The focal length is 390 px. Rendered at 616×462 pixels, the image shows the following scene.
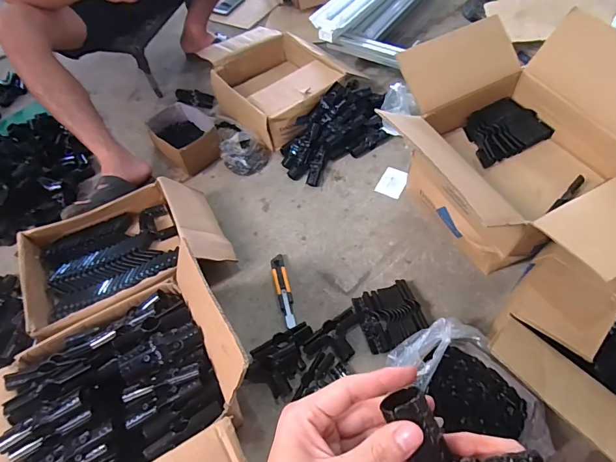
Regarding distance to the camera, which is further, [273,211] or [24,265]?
[273,211]

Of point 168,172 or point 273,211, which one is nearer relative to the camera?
point 273,211

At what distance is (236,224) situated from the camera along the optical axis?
1.025m

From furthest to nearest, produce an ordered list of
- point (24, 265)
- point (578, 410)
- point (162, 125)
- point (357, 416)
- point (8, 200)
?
point (162, 125) > point (8, 200) > point (24, 265) > point (578, 410) > point (357, 416)

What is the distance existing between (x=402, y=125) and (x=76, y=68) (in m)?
1.211

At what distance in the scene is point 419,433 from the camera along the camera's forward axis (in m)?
0.243

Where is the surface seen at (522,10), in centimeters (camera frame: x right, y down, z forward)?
(65.3, -67.2, 118.5)

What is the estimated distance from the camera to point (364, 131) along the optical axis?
3.716 feet

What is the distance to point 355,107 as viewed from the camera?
1100mm

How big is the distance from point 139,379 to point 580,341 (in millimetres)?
722

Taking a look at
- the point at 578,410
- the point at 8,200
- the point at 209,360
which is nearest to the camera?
the point at 578,410

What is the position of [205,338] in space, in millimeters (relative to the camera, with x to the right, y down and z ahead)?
(-175, 184, 665)

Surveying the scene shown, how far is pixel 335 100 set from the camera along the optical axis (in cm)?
109.7

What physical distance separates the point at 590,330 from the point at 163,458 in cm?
72.4

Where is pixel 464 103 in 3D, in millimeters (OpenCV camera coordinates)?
(334, -273, 831)

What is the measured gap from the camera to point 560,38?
770 millimetres

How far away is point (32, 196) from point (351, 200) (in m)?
0.872

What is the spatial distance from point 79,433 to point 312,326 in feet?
1.434

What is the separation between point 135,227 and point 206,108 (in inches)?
20.33

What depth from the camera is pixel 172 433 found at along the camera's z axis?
0.619m

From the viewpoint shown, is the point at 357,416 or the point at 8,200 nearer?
the point at 357,416

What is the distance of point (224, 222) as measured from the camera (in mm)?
1026

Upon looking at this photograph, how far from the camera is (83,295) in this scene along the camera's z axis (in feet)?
2.788
